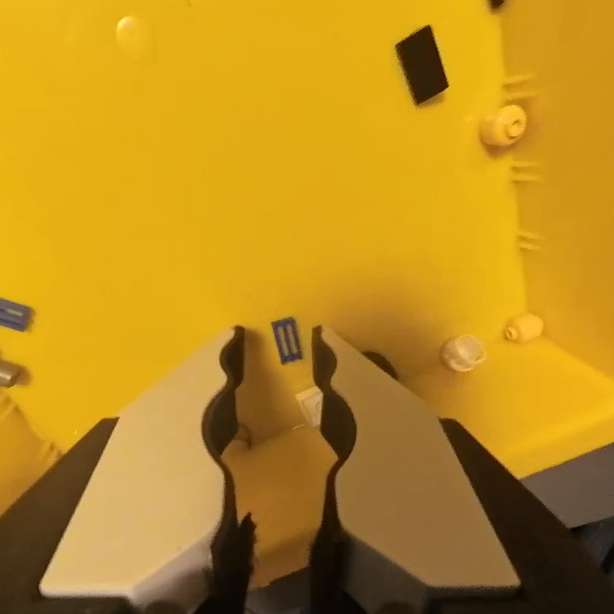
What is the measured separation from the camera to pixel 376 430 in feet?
0.294

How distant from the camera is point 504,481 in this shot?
0.257ft

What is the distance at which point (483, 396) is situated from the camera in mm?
159

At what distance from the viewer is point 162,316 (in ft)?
0.480

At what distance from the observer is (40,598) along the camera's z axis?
5.4 cm

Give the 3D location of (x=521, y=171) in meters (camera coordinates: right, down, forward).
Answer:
(0.067, -0.039, 0.152)

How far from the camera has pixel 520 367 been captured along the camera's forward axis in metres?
0.164

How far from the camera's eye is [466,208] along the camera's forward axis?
0.156m

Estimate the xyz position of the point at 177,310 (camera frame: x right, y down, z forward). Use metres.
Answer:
(-0.043, 0.003, 0.147)

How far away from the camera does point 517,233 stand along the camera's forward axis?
0.537 ft

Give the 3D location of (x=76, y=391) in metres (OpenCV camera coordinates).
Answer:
(-0.081, 0.031, 0.148)

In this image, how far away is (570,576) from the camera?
6.1cm
